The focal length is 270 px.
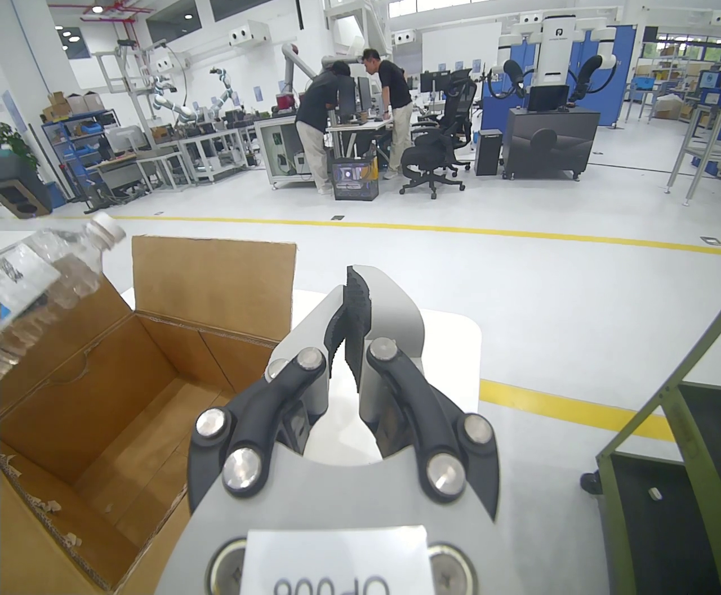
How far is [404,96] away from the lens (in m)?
3.011

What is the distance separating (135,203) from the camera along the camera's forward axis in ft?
13.752

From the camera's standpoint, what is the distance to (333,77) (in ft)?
8.848

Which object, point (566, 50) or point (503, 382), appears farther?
point (566, 50)

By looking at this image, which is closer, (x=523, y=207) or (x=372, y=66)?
(x=523, y=207)

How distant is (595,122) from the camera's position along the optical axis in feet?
7.826

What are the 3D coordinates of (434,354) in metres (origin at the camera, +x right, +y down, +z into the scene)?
(0.149, 0.116, 0.475)

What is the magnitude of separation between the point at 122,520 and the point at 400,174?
3.663m

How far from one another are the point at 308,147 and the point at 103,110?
14.931 ft

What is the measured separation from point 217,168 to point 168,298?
507.7 cm

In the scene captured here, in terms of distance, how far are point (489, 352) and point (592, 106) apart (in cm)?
589.1

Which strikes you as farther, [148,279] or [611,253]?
[611,253]

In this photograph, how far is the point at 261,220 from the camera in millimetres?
2822

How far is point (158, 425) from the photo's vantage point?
42.9cm

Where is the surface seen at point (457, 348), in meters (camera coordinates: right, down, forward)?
(0.192, 0.107, 0.477)

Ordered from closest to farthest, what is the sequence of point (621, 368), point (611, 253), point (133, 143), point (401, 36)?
point (621, 368)
point (611, 253)
point (133, 143)
point (401, 36)

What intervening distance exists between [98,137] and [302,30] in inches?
170.35

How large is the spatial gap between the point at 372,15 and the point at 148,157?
4.886 m

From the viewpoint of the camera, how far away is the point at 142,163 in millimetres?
4491

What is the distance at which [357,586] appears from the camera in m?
0.044

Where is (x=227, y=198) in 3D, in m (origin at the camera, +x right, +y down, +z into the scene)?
(-1.653, -1.218, 3.639)

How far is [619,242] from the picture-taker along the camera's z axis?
1.688 meters

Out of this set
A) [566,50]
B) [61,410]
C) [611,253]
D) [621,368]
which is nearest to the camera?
[61,410]
